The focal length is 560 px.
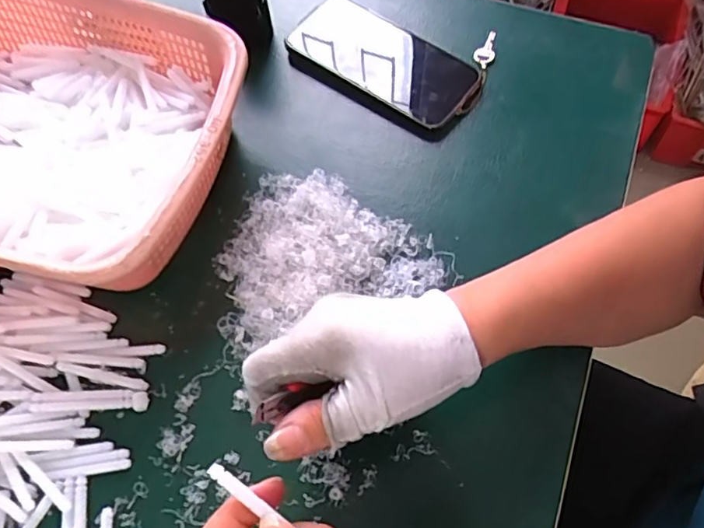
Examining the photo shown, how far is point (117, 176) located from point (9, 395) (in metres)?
0.16

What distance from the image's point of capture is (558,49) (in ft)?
1.67

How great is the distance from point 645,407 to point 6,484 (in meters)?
0.50

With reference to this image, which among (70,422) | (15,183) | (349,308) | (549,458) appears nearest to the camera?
(349,308)

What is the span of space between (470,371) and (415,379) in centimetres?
3.2

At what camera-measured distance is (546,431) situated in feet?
1.13

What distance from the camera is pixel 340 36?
49.5cm

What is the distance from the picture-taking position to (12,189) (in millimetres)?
419

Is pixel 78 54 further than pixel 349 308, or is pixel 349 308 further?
pixel 78 54

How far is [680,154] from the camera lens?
51.22 inches

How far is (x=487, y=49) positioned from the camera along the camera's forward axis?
501 mm

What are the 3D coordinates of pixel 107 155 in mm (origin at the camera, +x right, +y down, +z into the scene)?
(-168, -73, 423)

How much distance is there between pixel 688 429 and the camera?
0.45 metres

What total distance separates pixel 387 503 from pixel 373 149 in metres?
0.27

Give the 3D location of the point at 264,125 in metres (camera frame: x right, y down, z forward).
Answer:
(-0.070, -0.113, 0.496)

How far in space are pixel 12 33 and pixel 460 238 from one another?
395 millimetres

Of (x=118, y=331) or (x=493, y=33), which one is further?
(x=493, y=33)

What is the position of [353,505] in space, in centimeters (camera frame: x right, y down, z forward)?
(0.2, 15.1, 33.3)

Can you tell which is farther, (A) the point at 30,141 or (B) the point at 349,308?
(A) the point at 30,141

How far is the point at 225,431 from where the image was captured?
36.2 cm

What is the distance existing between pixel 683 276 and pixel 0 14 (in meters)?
0.54

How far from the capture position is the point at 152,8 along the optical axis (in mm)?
438

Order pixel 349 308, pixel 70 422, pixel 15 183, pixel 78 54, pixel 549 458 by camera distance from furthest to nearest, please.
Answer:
pixel 78 54 > pixel 15 183 > pixel 70 422 > pixel 549 458 > pixel 349 308
